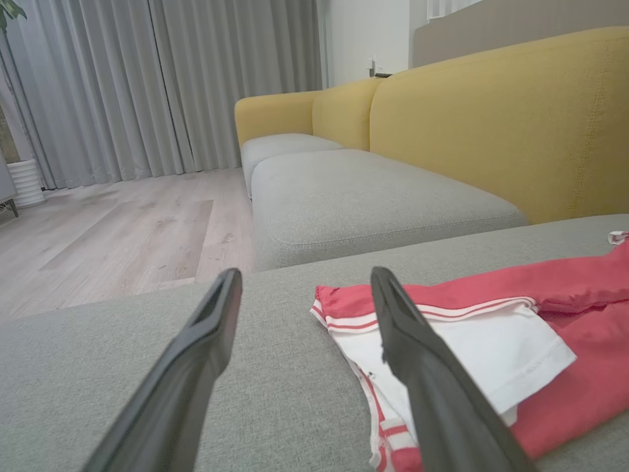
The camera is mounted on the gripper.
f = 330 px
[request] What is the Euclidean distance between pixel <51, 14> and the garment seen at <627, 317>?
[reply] Approx. 4125 mm
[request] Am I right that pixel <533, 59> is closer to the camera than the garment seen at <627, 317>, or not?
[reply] No
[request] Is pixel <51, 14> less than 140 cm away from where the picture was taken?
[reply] No
